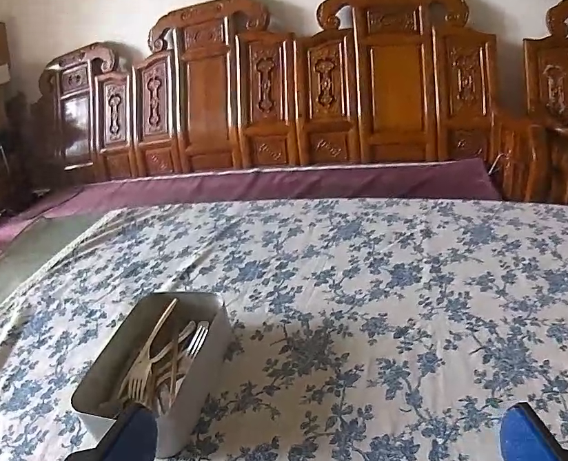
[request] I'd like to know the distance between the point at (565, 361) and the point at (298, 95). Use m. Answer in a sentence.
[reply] The distance from the point at (565, 361) to the point at (298, 95) is 1.271 m.
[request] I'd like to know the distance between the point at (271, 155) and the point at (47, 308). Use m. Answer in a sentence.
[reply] The distance from the point at (271, 155) to the point at (47, 308) is 1.041 m.
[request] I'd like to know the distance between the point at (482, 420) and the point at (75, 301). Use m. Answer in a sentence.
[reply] The distance from the point at (482, 420) to the point at (75, 301) is 0.620 m.
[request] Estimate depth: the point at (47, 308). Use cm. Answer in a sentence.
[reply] The range from the camera to the point at (47, 308) is 63.7 cm.
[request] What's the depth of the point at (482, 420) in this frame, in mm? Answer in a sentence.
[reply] The range from the camera to the point at (482, 420) is 333 mm.
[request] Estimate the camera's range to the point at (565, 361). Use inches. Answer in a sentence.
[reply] The camera sees the point at (565, 361) at a depth of 14.7 in.
